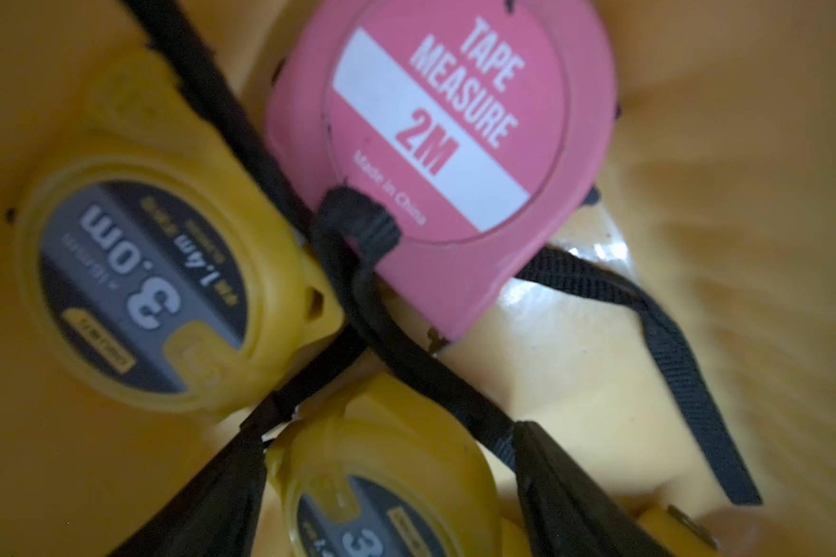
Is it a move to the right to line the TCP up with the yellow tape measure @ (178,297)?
nope
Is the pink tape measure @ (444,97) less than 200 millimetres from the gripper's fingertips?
yep
